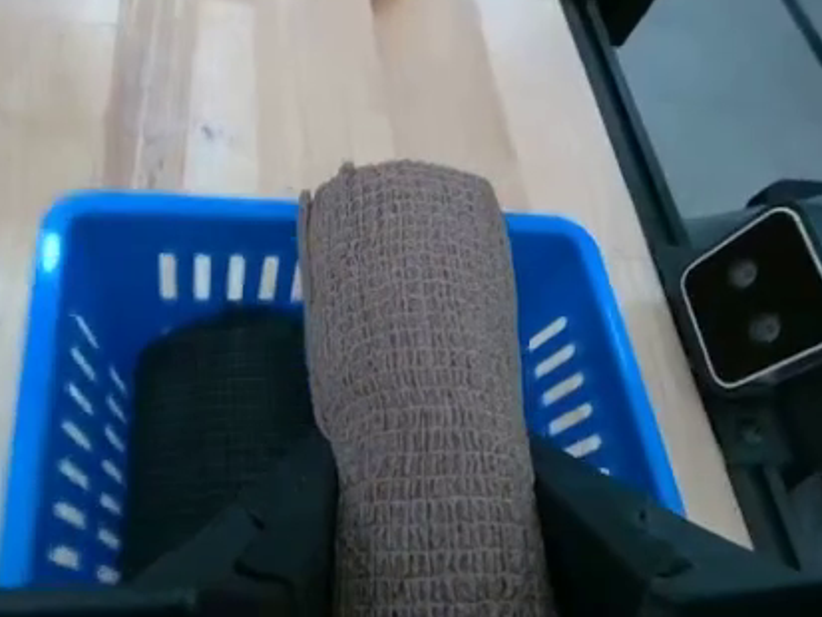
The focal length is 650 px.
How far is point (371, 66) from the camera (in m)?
0.238
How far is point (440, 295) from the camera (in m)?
0.097
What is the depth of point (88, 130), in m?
0.195
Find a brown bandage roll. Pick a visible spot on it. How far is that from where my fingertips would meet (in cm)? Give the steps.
Where the fingertips would meet: pixel (419, 444), depth ≈ 11.0 cm
Brown bandage roll: pixel (444, 616), depth ≈ 7.7 cm
Ahead = object depth − fingertip depth = 7.7 − 11.0 = -3.3 cm
Right of the fingertips ≈ 0.0 cm
Down from the fingertips ≈ 1.5 cm
Total distance = √(ahead² + right² + down²) = √((-3.3)² + 0.0² + 1.5²) = 3.6 cm
